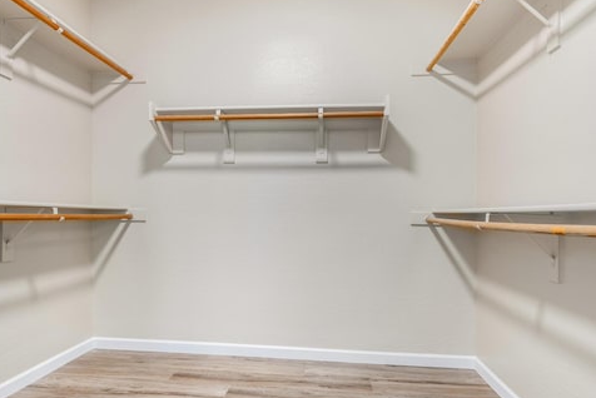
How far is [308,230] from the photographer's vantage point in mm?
2249

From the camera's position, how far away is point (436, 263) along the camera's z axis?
2192 millimetres

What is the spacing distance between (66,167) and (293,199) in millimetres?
1353

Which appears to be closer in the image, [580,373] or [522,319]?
[580,373]

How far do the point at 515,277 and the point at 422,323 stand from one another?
647 millimetres

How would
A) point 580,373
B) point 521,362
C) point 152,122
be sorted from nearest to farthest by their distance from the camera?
point 580,373 → point 521,362 → point 152,122

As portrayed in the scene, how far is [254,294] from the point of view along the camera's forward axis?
227cm

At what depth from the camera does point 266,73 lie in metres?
2.29

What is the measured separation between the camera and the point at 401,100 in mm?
2235

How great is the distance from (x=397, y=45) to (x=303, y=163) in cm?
89

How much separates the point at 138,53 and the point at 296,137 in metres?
1.17

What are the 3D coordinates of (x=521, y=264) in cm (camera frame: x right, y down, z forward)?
(101, 30, 168)

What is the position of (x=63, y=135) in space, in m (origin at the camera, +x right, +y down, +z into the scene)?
(-1.37, -0.37, 2.12)

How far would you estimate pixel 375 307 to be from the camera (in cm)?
221

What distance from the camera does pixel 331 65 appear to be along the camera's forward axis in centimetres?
226

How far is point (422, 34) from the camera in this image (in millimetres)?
2230

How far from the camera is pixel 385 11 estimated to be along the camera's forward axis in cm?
225

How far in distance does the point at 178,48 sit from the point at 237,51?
0.39 metres

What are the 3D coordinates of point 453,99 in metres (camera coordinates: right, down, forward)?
(0.92, -0.58, 2.21)

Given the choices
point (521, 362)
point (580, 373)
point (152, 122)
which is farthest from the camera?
point (152, 122)

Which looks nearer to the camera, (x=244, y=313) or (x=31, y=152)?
(x=31, y=152)

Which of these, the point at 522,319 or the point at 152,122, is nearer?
the point at 522,319

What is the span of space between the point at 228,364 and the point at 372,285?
0.97 meters
